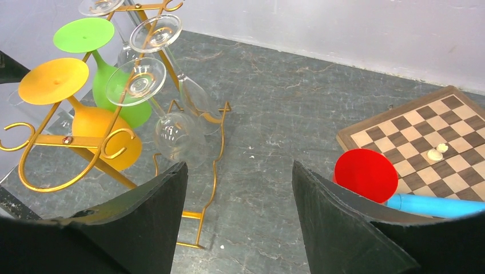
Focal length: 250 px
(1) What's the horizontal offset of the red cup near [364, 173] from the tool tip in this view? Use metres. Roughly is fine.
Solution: 0.19 metres to the right or so.
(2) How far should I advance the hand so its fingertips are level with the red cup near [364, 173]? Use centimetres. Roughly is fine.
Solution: Roughly 11 centimetres.
